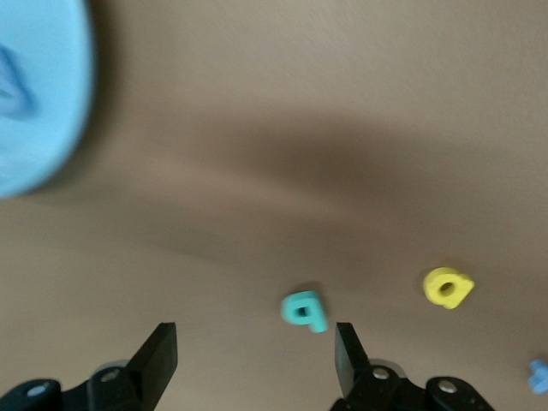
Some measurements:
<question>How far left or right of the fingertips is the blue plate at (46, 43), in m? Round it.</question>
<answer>left: 0.11 metres</answer>
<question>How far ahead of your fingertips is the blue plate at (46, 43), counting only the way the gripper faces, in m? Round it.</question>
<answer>approximately 0.03 metres</answer>
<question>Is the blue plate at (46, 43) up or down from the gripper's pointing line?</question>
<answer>up</answer>
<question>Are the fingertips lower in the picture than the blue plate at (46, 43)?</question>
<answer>yes</answer>
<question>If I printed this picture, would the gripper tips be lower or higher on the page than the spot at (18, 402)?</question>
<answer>higher</answer>
